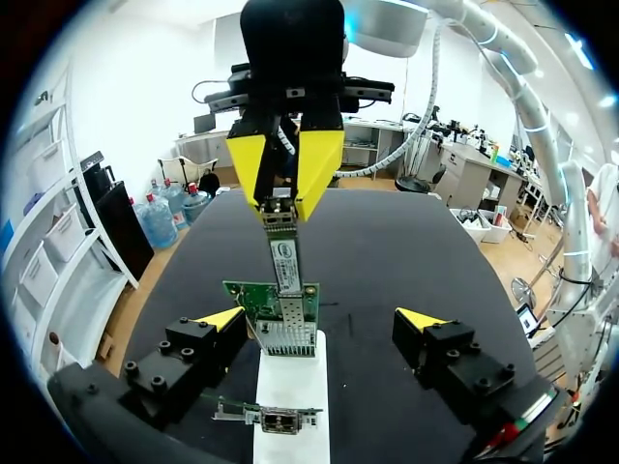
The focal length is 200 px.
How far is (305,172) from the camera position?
10.5 centimetres

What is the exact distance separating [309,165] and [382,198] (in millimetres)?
470

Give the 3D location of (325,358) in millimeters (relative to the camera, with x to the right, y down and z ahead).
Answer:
(8, 148, 216)

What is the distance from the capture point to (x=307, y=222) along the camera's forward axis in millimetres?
440

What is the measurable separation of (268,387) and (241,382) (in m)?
0.035

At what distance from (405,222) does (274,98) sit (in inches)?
16.09

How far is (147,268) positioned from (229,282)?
1.752m

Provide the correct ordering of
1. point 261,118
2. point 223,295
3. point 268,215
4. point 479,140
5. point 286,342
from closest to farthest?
point 268,215 < point 261,118 < point 286,342 < point 223,295 < point 479,140

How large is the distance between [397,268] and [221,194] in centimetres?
50.8

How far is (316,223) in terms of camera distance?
43.8cm

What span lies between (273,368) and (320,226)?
0.974 ft

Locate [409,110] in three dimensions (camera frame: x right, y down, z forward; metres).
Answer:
(1.234, -1.717, 2.193)

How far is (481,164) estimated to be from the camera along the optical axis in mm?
1342

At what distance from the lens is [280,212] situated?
96 mm

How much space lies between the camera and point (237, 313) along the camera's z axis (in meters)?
0.098

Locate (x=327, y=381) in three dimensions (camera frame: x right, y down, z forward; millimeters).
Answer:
(10, 170, 194)

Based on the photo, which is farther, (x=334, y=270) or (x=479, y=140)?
(x=479, y=140)

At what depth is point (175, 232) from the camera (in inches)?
58.71

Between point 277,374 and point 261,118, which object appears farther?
point 277,374

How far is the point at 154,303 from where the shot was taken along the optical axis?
0.825 ft

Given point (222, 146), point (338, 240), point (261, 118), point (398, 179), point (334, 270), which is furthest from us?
point (222, 146)

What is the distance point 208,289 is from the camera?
0.291 meters

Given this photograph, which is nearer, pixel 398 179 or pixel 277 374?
pixel 277 374
